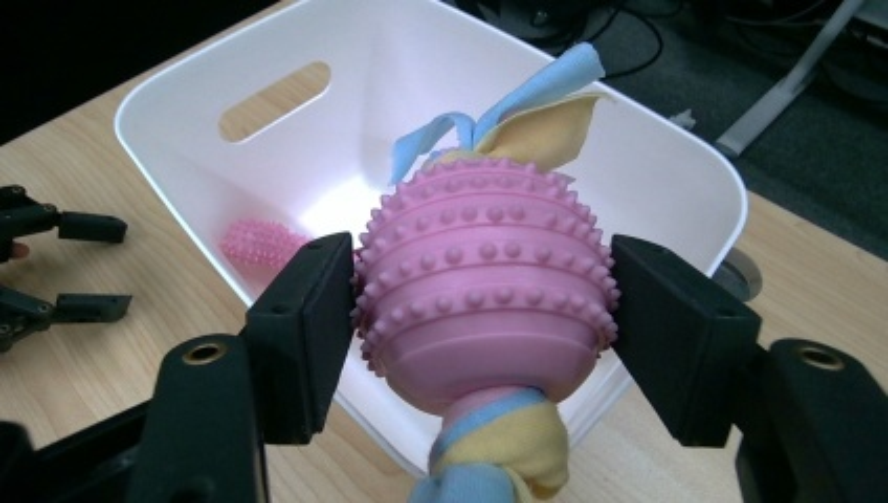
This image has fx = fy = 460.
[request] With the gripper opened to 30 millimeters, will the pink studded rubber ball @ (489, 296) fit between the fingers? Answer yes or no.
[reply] no
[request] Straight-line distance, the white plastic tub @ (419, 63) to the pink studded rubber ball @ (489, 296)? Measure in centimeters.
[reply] 26.8
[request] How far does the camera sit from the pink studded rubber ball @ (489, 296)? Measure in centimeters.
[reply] 7.6
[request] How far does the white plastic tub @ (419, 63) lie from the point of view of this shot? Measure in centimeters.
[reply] 30.6
